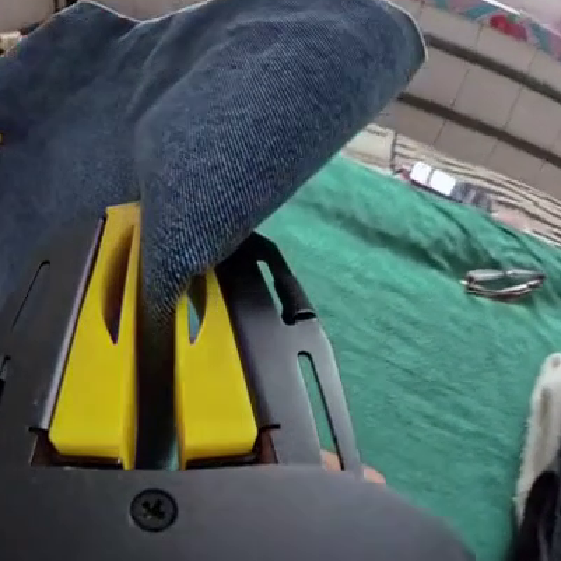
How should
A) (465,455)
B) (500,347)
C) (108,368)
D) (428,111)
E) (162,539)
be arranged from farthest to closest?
(428,111)
(500,347)
(465,455)
(108,368)
(162,539)

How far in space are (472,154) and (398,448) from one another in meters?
1.347

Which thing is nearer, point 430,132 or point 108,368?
point 108,368

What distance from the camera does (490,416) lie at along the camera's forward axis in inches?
17.39

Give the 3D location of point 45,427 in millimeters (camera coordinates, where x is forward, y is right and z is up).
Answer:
(58, -38, -27)

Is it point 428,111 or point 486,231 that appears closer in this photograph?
point 486,231

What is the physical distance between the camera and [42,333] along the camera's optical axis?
0.070 meters

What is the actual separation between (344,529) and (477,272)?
629 millimetres

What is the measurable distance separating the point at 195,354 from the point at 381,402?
39.1cm

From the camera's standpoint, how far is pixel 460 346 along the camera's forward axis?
0.504 m

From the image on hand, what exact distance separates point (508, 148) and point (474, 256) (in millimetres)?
1028

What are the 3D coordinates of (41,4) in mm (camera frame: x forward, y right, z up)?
(1228, -1011, 1223)

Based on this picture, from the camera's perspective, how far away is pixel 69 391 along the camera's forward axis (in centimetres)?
6.4

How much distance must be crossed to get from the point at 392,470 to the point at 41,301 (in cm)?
39.4

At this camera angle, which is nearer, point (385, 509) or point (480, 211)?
point (385, 509)

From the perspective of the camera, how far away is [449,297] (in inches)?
22.11

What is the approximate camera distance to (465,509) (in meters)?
0.364

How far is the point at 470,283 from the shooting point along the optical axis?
0.593 metres

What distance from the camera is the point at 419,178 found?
0.748m

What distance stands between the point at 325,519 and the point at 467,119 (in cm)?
158.9

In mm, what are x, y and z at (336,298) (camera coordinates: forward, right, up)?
(503, 71, -23)

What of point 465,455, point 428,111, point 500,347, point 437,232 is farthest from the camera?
point 428,111

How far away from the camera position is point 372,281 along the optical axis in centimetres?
54.0
